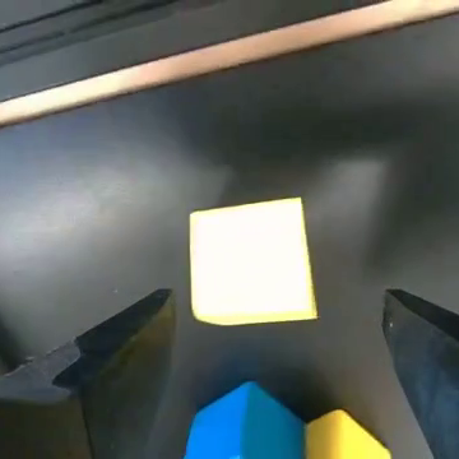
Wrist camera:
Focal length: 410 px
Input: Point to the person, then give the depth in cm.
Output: No person in view, so I can't say.
Input: Locate a yellow cube with one point.
Output: (253, 260)
